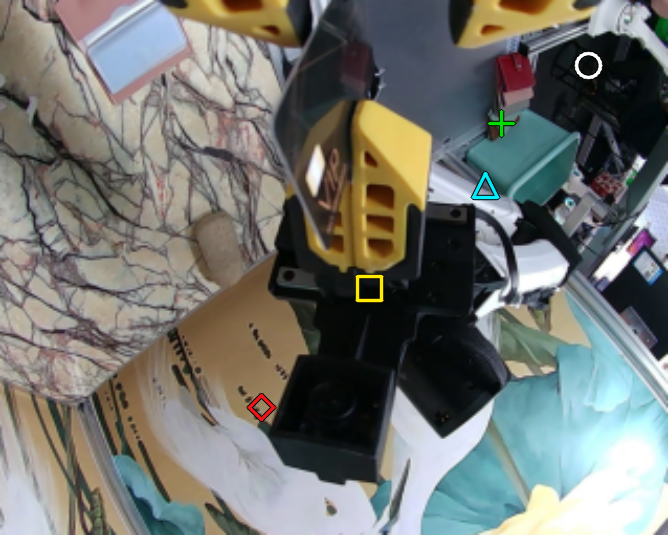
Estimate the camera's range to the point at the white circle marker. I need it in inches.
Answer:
About 86.1 inches
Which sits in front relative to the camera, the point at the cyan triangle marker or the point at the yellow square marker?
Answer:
The point at the yellow square marker
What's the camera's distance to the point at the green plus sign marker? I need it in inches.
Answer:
About 31.1 inches
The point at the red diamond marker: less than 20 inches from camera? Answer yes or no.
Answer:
No
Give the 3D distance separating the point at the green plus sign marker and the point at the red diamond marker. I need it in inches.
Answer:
About 30.9 inches
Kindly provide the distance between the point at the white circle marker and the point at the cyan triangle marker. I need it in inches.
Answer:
About 99.6 inches
